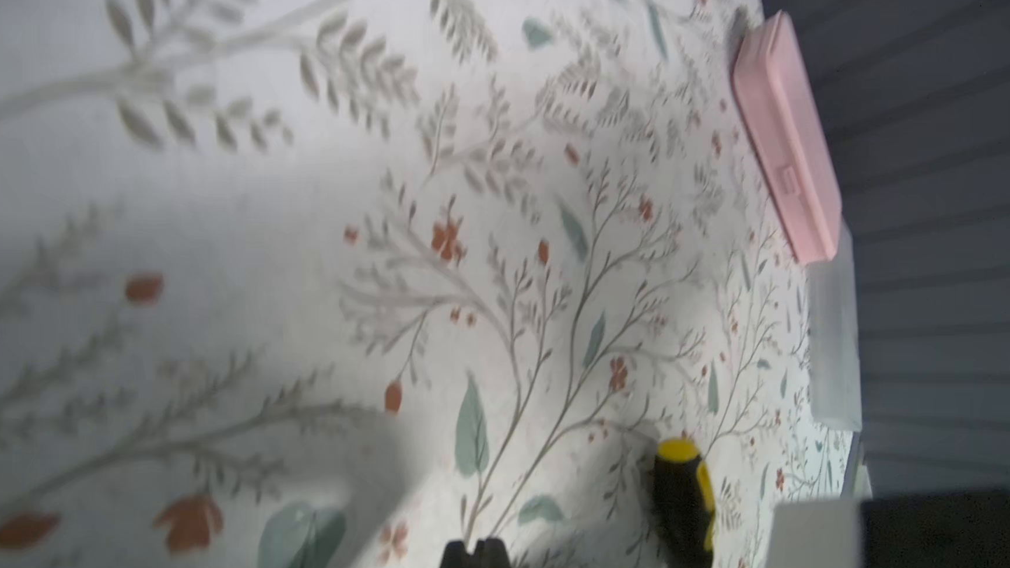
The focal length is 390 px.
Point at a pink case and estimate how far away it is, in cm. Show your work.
Location: (784, 133)
Opposite edges: (754, 28), (820, 262)
Apparent span = √((820 − 754)² + (262 − 28)²) = 243 px
True span ≈ 20.1 cm
Depth = focal length × true span / apparent span = 390 × 20.1 / 243 = 32.3 cm
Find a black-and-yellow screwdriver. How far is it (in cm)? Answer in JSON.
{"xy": [685, 521], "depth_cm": 17.8}
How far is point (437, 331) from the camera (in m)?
0.123
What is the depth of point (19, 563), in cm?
6.7
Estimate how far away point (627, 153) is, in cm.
20.3
